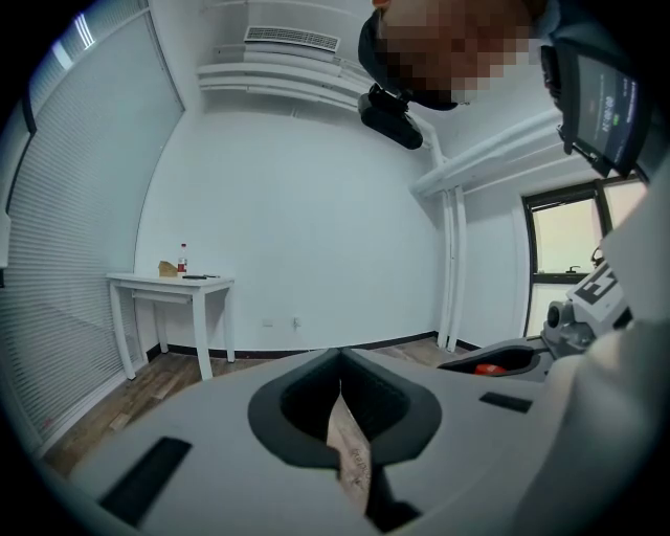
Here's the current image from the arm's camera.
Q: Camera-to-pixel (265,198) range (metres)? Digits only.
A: 1.33
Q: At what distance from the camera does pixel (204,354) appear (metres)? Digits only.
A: 0.69
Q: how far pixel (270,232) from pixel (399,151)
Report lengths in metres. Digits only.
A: 2.05
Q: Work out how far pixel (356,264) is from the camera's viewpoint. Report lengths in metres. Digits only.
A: 1.61
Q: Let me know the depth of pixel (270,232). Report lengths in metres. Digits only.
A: 1.35
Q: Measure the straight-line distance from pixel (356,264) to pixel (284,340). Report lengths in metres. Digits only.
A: 1.04
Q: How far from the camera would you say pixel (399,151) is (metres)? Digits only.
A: 1.85
